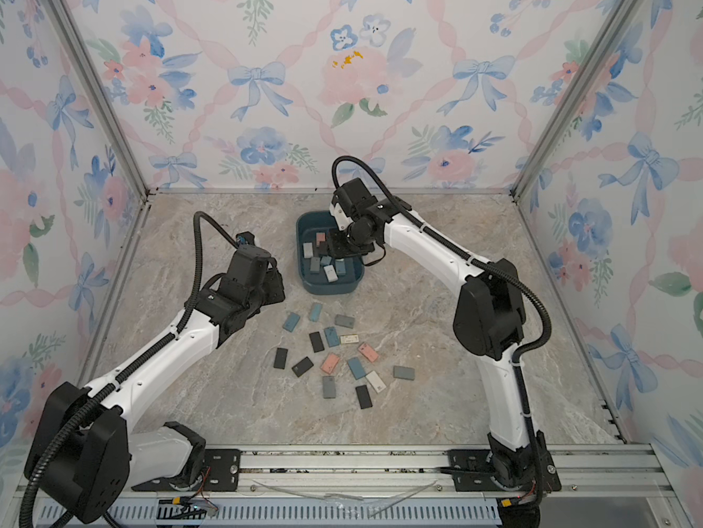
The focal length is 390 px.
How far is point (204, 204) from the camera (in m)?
1.19
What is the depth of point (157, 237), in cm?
111.3
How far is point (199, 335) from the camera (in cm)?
54.1
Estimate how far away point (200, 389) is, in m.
0.85
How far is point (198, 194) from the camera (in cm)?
121.8
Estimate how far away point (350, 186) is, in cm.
77.2
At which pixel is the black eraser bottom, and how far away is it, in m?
(364, 398), 0.842 m
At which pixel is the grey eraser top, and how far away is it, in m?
(343, 321), 0.955 m
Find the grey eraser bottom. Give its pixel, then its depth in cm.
(329, 382), 86.1 cm
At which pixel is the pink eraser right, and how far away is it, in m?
(363, 348), 0.904 m
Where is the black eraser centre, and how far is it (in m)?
(315, 339), 0.922 m
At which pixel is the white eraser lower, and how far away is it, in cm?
(373, 377), 86.5 cm
